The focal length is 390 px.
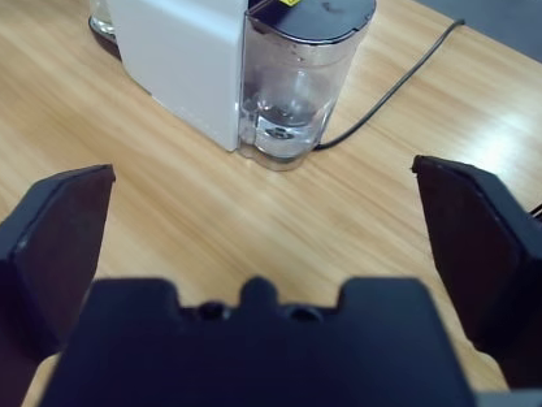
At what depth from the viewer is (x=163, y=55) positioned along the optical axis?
36.7 centimetres

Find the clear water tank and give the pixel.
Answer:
(287, 105)

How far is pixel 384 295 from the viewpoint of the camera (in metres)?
0.056

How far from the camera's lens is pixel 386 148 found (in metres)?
0.444

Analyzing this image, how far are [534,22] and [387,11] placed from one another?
1.955 m

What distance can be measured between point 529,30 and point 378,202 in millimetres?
2142

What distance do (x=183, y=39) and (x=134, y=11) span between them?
0.225 ft

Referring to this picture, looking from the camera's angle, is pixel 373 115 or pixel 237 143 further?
pixel 373 115

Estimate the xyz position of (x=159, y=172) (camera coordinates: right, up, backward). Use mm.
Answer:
(-115, 32, -393)

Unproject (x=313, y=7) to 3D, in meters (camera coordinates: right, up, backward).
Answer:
(0.032, 0.148, -0.286)

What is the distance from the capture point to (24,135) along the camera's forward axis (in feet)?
1.297

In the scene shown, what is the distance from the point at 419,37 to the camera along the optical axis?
0.557m

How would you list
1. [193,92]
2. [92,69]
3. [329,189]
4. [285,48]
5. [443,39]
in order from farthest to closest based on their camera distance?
[443,39], [92,69], [329,189], [193,92], [285,48]

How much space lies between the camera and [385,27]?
22.02 inches

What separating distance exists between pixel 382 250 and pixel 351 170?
9.4 centimetres

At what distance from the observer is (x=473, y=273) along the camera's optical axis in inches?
3.54

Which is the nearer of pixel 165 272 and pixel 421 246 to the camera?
pixel 165 272

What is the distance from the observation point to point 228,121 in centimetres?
37.3
